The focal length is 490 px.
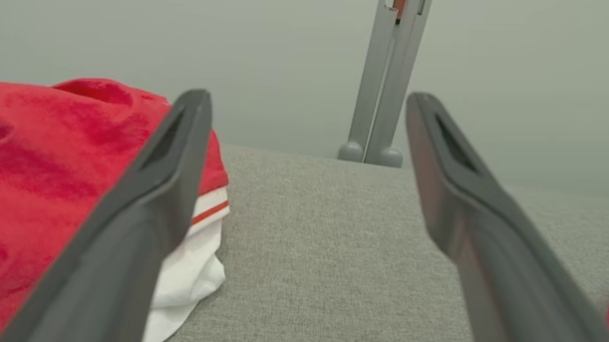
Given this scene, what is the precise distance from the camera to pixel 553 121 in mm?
794

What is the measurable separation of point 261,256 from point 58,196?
140 millimetres

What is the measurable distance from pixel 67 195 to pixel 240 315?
120mm

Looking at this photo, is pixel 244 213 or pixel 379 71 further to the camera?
pixel 379 71

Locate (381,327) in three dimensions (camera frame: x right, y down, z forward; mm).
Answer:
(46, 92, 313)

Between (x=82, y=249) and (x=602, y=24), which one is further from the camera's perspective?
(x=602, y=24)

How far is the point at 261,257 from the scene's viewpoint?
0.344 meters

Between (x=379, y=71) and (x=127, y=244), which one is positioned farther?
(x=379, y=71)

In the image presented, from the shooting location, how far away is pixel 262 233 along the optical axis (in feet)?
1.200

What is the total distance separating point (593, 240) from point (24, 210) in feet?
1.438

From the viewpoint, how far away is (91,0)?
68.1 cm

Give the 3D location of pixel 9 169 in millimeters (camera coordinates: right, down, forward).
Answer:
(-153, -1, 252)

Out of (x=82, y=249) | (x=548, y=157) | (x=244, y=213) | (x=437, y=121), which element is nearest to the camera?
(x=82, y=249)

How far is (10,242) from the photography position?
0.231 m

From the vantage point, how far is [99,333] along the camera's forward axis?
0.064 meters

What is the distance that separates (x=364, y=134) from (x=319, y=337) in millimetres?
537

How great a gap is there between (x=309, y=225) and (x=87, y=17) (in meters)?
0.526

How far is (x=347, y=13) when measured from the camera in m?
0.700

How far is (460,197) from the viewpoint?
0.270 feet

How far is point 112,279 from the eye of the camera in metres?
0.069

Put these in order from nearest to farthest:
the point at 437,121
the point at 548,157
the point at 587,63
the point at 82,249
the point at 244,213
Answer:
the point at 82,249, the point at 437,121, the point at 244,213, the point at 587,63, the point at 548,157

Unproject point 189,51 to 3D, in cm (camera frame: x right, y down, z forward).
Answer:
(-17.4, -18.1, 72.4)

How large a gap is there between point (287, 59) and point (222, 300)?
493 millimetres
